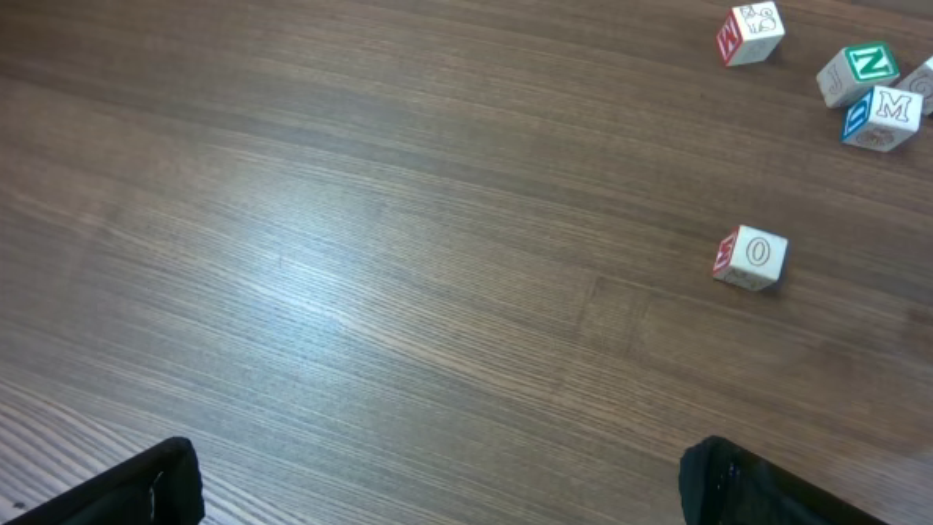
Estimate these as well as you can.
the pale numbered cube at 883,115 forward separation from the jaw tips along the gripper's pointing direction (cm)	29.9
up/down move to align with the pale numbered cube at 883,115 (tool frame) (cm; use signs: + is down)	-2.3
lateral correction for the pale numbered cube at 883,115 (cm; positive means right)	+30.3
